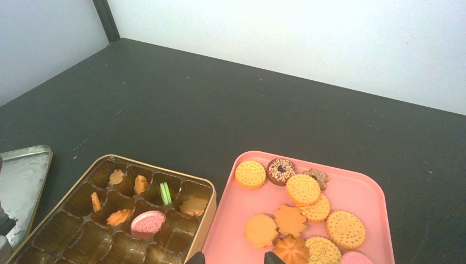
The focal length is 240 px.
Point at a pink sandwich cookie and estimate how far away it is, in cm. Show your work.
Position in the image: (146, 224)
Opposite edges: (133, 235), (161, 212)
Span in the image = sqrt((161 - 133)^2 + (235 - 212)^2) = 36 px
True span ≈ 4.1 cm
Distance from the camera = focal length * true span / span in the image = 240 * 4.1 / 36 = 27.3 cm
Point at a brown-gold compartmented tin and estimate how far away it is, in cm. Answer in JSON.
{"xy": [67, 225], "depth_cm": 29.7}
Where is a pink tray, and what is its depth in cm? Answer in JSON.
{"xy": [353, 192], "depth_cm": 34.6}
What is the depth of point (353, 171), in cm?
35.9
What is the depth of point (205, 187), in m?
0.308
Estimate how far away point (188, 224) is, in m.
0.297
